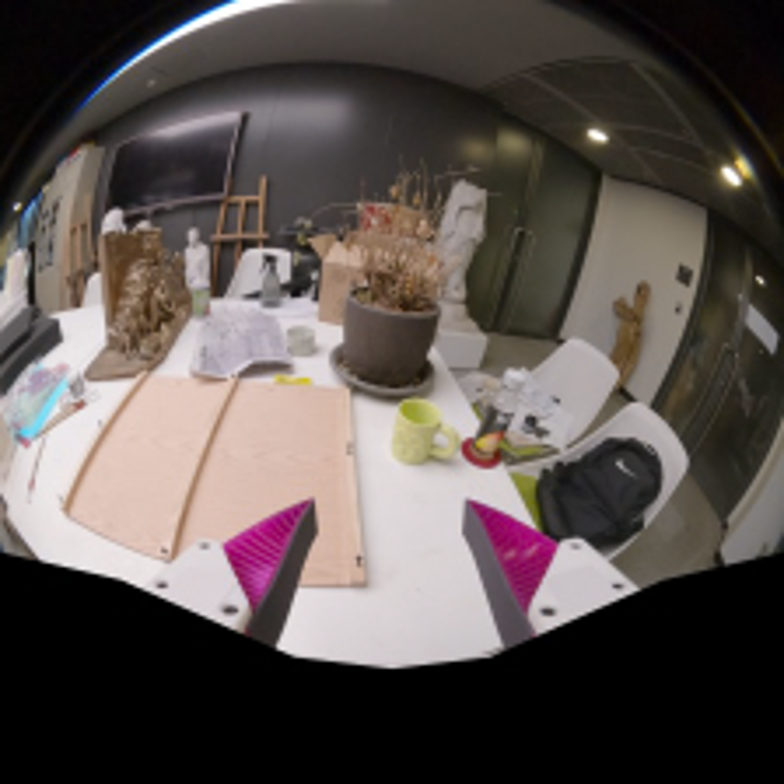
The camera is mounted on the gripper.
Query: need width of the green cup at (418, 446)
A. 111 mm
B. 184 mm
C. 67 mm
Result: A
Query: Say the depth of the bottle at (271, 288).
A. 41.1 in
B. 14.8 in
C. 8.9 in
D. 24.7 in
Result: A
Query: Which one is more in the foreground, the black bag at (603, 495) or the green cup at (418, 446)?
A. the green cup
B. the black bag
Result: A
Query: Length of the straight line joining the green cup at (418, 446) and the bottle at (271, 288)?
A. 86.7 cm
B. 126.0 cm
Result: A
